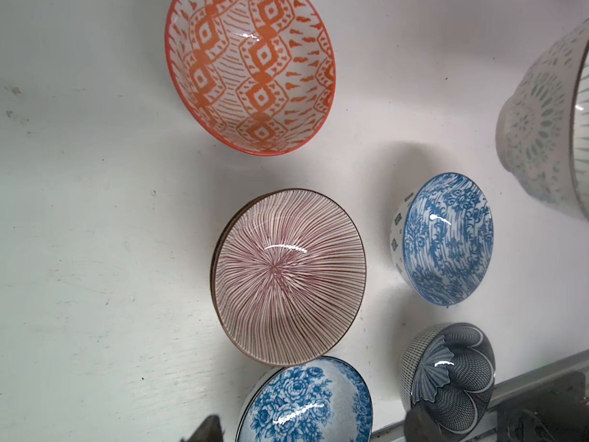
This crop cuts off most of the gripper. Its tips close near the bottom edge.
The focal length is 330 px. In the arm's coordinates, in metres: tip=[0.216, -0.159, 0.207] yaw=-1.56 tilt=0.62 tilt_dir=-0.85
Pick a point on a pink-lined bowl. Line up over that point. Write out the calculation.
Pink-lined bowl: at (289, 276)
Going straight down, the gripper lands at: (225, 315)
Gap right in the picture ≈ 0.062 m
Gap up in the picture ≈ 0.011 m
Picture right, in the arm's axes = (cos(yaw), sin(yaw)) = (cos(-1.56), sin(-1.56)) = (0.011, -1.000)
Picture up, in the arm's axes = (-sin(yaw), cos(yaw)) = (1.000, 0.011)
Move = gap right × picture right + gap up × picture up = 0.062 × (0.011, -1.000) + 0.011 × (1.000, 0.011) = (0.012, -0.062) m
Goal = tip + move = (0.216, -0.159) + (0.012, -0.062) = (0.228, -0.221) m
Length of the move = √(0.012² + (-0.062)²) = 0.063 m
Lined up to begin with (within 0.02 m)? 0.063 ≥ 0.02, so no
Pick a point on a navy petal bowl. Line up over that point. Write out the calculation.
Navy petal bowl: at (447, 375)
Going straight down, the gripper lands at: (225, 315)
Gap right in the picture ≈ 0.253 m
Gap up in the picture ≈ -0.111 m
Picture right, in the arm's axes = (cos(yaw), sin(yaw)) = (cos(-1.56), sin(-1.56)) = (0.011, -1.000)
Picture up, in the arm's axes = (-sin(yaw), cos(yaw)) = (1.000, 0.011)
Move = gap right × picture right + gap up × picture up = 0.253 × (0.011, -1.000) + (-0.111) × (1.000, 0.011) = (-0.108, -0.254) m
Goal = tip + move = (0.216, -0.159) + (-0.108, -0.254) = (0.108, -0.413) m
Length of the move = √((-0.108)² + (-0.254)²) = 0.276 m
Lined up to begin with (within 0.02 m)? 0.276 ≥ 0.02, so no
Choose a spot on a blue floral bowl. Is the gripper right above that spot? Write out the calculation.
Blue floral bowl: at (302, 436)
Going straight down, the gripper lands at: (225, 315)
Gap right in the picture ≈ 0.078 m
Gap up in the picture ≈ -0.131 m
Picture right, in the arm's axes = (cos(yaw), sin(yaw)) = (cos(-1.56), sin(-1.56)) = (0.011, -1.000)
Picture up, in the arm's axes = (-sin(yaw), cos(yaw)) = (1.000, 0.011)
Move = gap right × picture right + gap up × picture up = 0.078 × (0.011, -1.000) + (-0.131) × (1.000, 0.011) = (-0.130, -0.079) m
Goal = tip + move = (0.216, -0.159) + (-0.130, -0.079) = (0.086, -0.238) m
Length of the move = √((-0.130)² + (-0.079)²) = 0.152 m
Lined up (within 0.02 m)? 0.152 ≥ 0.02, so no
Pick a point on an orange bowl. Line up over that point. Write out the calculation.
Orange bowl: at (249, 56)
Going straight down, the gripper lands at: (225, 315)
Gap right in the picture ≈ 0.038 m
Gap up in the picture ≈ 0.177 m
Picture right, in the arm's axes = (cos(yaw), sin(yaw)) = (cos(-1.56), sin(-1.56)) = (0.011, -1.000)
Picture up, in the arm's axes = (-sin(yaw), cos(yaw)) = (1.000, 0.011)
Move = gap right × picture right + gap up × picture up = 0.038 × (0.011, -1.000) + 0.177 × (1.000, 0.011) = (0.177, -0.036) m
Goal = tip + move = (0.216, -0.159) + (0.177, -0.036) = (0.393, -0.195) m
Length of the move = √(0.177² + (-0.036)²) = 0.181 m
Lined up to begin with (within 0.02 m)? 0.181 ≥ 0.02, so no
